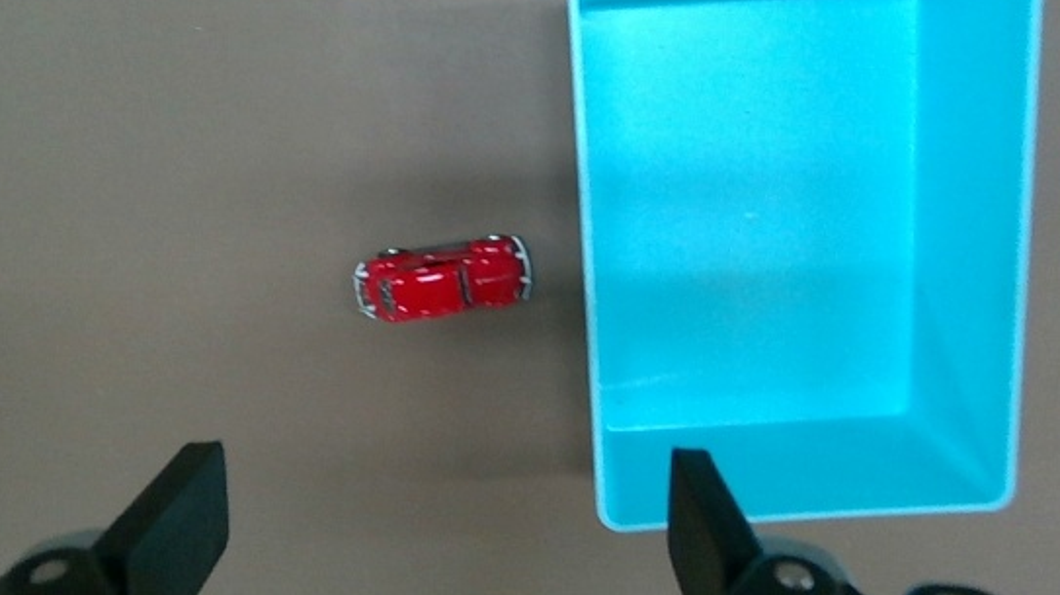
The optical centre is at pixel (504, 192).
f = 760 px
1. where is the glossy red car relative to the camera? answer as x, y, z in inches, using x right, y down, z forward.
(-2.5, 2.3, 18.9)
